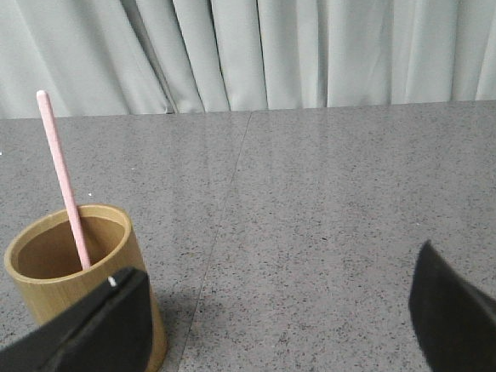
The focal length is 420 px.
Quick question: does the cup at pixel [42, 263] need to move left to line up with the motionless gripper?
no
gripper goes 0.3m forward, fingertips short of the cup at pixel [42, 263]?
no
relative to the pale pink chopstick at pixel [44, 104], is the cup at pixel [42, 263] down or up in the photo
down
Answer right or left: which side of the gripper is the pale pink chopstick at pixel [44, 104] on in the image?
left
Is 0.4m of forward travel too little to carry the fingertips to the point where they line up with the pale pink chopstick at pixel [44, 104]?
no
